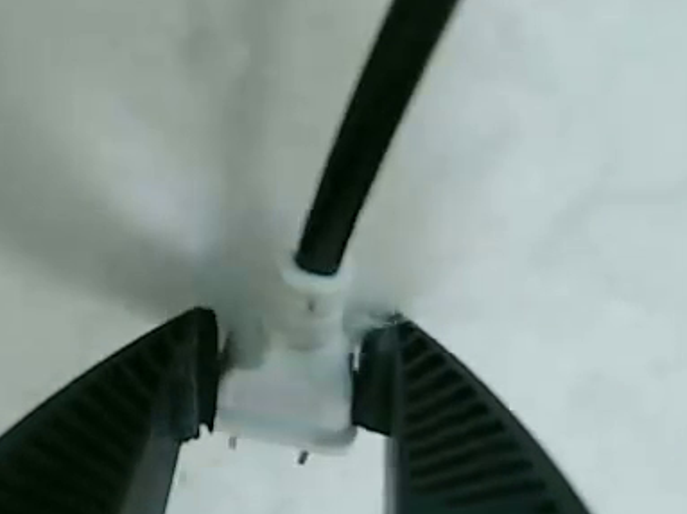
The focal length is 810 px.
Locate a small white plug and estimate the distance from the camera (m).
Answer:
(286, 396), 0.121 m

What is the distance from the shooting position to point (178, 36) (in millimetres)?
91

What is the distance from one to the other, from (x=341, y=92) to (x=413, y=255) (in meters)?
0.03

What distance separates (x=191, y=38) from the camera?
0.300 feet

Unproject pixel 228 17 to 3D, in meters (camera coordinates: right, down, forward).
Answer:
(-0.013, -0.027, 0.089)

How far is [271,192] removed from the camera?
0.11 meters

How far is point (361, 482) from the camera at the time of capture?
0.489 ft

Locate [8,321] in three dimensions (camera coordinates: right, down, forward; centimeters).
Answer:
(-5.4, 1.0, 12.6)

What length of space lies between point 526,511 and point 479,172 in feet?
0.13

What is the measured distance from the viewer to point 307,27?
9.0cm

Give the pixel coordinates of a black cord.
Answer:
(413, 24)

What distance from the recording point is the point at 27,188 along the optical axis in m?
0.11

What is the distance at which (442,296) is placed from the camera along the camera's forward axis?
0.387 ft

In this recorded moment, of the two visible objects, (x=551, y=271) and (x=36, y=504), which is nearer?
(x=36, y=504)

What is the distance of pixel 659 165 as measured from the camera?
0.10m

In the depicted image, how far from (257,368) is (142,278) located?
22mm

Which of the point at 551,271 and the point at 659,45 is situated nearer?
the point at 659,45
